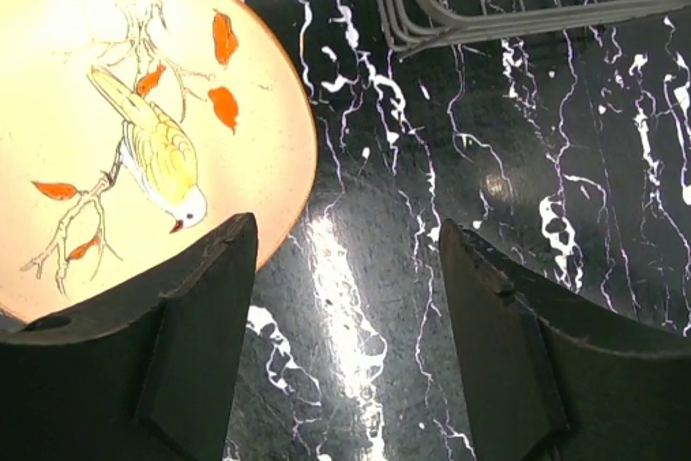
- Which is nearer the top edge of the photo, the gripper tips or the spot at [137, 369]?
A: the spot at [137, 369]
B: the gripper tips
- B: the gripper tips
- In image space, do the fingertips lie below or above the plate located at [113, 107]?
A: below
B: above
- A: below
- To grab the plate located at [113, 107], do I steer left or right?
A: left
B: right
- A: left
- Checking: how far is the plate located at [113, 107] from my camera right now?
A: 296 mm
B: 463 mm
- A: 296 mm
